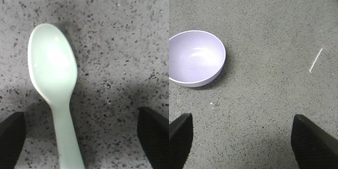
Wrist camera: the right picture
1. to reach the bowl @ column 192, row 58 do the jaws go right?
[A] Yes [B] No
B
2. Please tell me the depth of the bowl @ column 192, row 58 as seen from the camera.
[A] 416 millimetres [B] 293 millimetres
A
